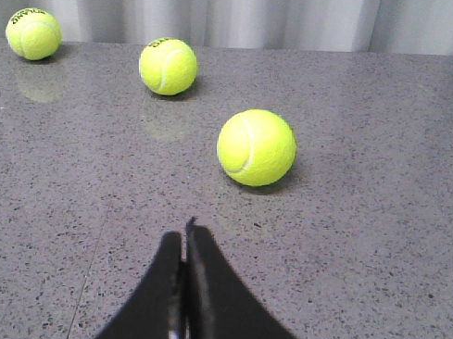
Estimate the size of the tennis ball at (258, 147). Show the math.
Physical size ≈ 6.6 cm
Edges: (217, 147), (295, 147)
Size in pixels = 295 - 217 = 78 px
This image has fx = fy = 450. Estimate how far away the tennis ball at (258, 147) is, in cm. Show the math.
Depth = focal length × physical size / size in pixels = 450 × 6.6 / 78 = 38.1 cm
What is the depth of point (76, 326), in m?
0.29
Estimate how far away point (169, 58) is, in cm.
50.0
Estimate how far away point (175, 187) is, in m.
0.40
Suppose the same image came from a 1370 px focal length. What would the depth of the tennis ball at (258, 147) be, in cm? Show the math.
Depth = focal length × physical size / size in pixels = 1370 × 6.6 / 78 = 115.9 cm
